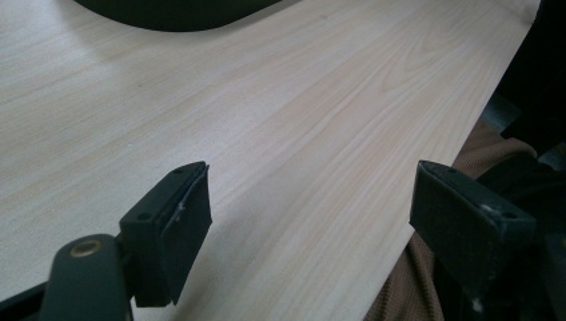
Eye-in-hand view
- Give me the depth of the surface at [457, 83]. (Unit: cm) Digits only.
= 25.3
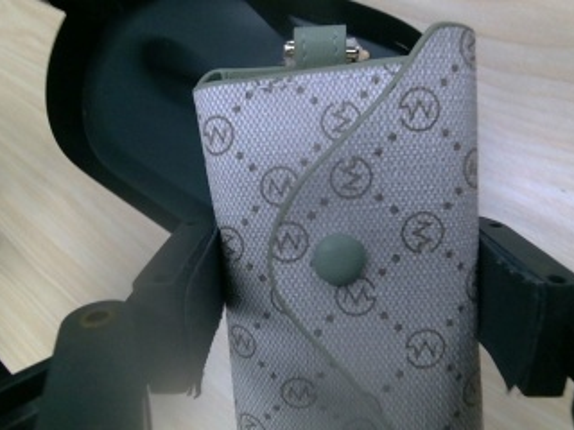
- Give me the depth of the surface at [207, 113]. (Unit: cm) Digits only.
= 8.0
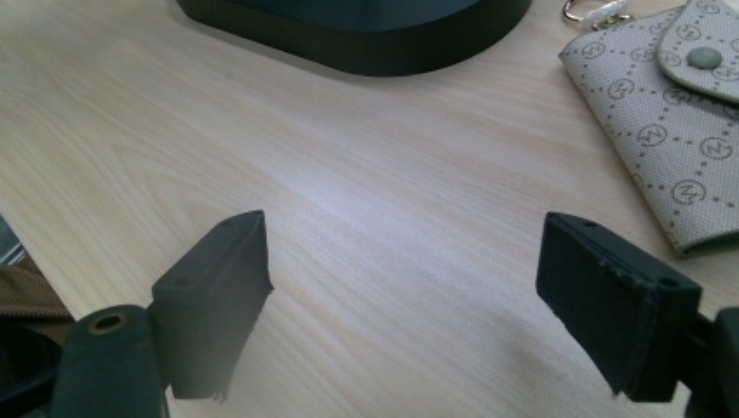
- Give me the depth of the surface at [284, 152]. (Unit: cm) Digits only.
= 19.8
